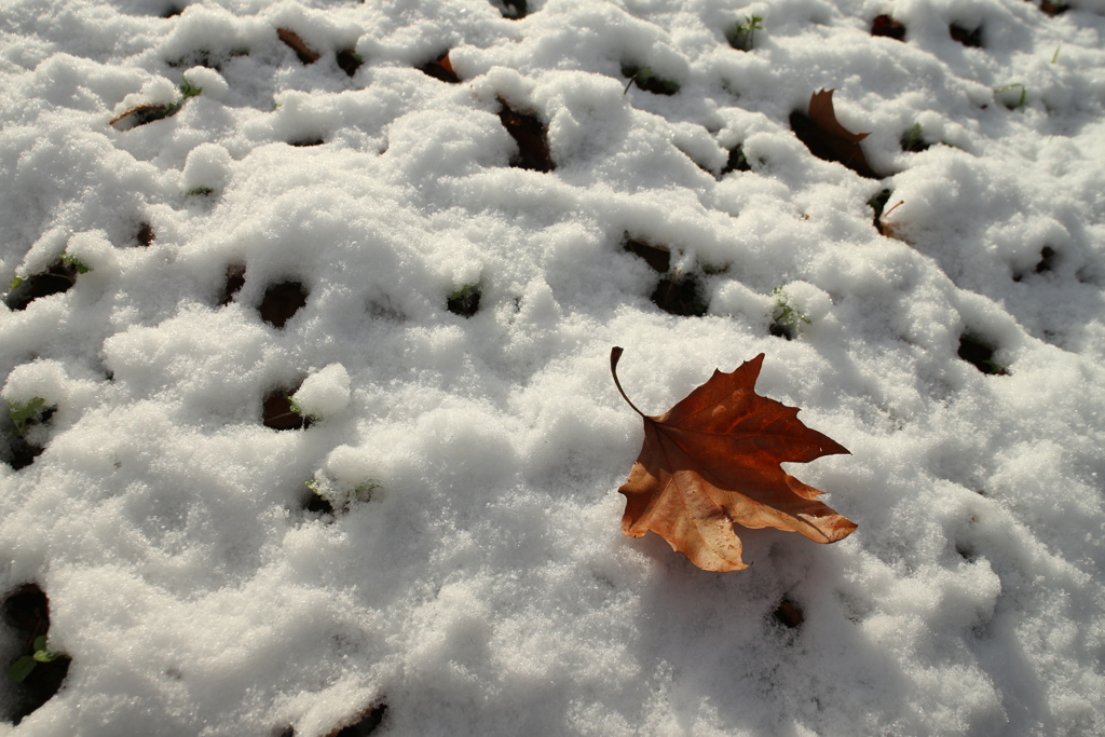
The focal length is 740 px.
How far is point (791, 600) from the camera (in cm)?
42.4
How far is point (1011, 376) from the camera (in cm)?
52.3
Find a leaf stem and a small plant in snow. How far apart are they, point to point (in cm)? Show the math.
Leaf stem: pixel (617, 383), depth ≈ 44.2 cm
Small plant in snow: pixel (341, 491), depth ≈ 42.5 cm
Offset in the image plane ≈ 17.1 cm
Depth offset = 44.2 − 42.5 = 1.7 cm
Straight-line distance = √(offset in the image plane² + depth offset²) = √(17.1² + 1.7²) = 17.2 cm
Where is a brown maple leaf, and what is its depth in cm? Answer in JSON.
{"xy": [725, 472], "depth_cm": 42.9}
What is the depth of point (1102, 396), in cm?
50.1
